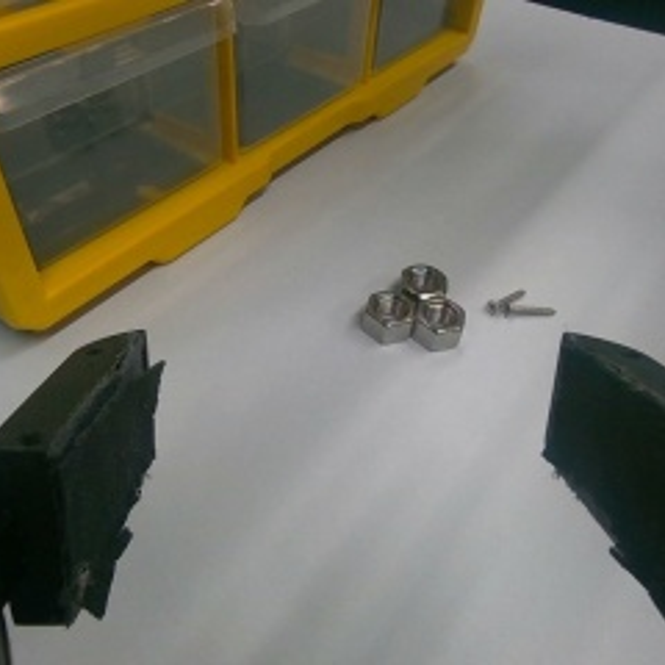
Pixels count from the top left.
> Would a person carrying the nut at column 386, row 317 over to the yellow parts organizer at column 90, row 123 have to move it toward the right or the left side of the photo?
Left.
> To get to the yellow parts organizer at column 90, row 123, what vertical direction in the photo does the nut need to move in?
Up.
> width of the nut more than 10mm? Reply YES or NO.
YES.
